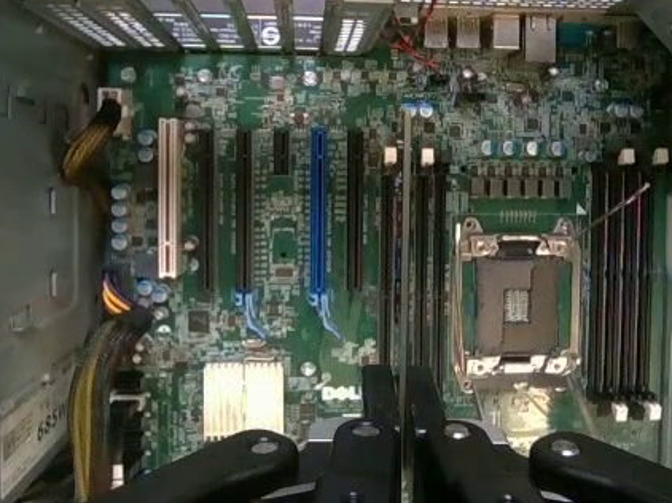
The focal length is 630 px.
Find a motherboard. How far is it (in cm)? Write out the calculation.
Position in the image: (324, 218)
Opposite edges: (107, 250), (663, 238)
Span in the image = sqrt((663 - 107)**2 + (250 - 238)**2) = 556 px
True span ~ 32.3 cm
Depth = focal length * true span / span in the image = 630 * 32.3 / 556 = 36.6 cm
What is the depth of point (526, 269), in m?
0.36
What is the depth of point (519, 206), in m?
0.36
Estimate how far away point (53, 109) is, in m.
0.29
